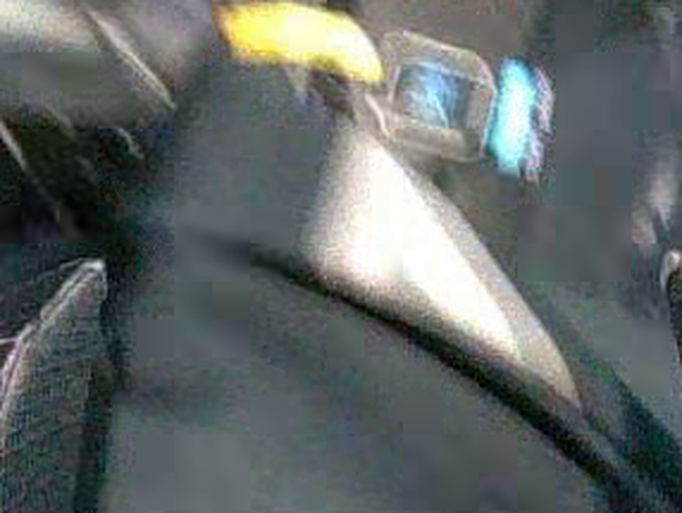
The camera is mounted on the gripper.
From the lens, point (x=497, y=287) is about 0.140 m away.
The z-distance from the camera to point (x=444, y=204) is 0.150 m.
Along the camera's viewing axis, point (x=439, y=163) is 0.163 m out.
The camera is separated from point (x=149, y=15) by 0.358 m.
The segment joining point (x=289, y=8) and point (x=497, y=287) has a length of 0.068 m.
Going straight from point (x=563, y=497) to point (x=149, y=15) covers 0.277 m.
